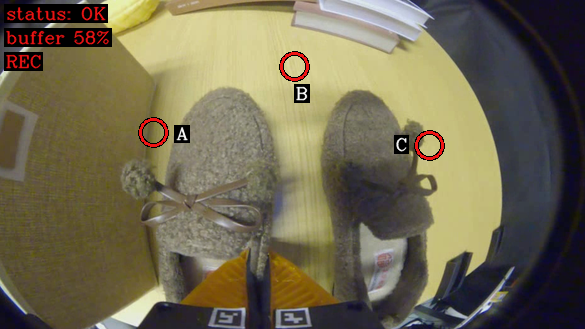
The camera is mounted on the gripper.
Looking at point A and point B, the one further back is point B.
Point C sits 23.1cm from the camera.
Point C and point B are 21.0cm apart.
